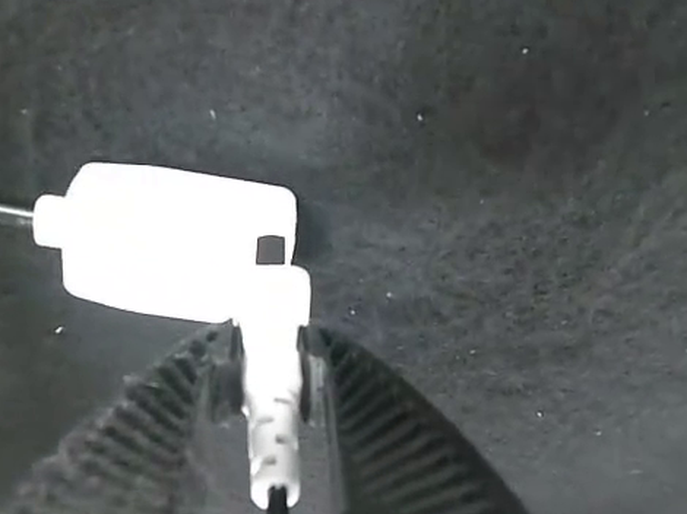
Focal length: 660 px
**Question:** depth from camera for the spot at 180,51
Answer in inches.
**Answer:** 5.1 in.

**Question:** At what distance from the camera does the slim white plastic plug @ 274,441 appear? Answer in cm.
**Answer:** 11.9 cm.

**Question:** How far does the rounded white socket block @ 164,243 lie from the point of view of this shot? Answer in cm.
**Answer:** 14.3 cm.

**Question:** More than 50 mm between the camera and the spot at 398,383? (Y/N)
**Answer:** Y.

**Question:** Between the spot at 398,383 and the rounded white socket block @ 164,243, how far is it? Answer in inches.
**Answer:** 2.4 in.

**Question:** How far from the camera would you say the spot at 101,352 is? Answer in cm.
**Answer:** 18.4 cm.

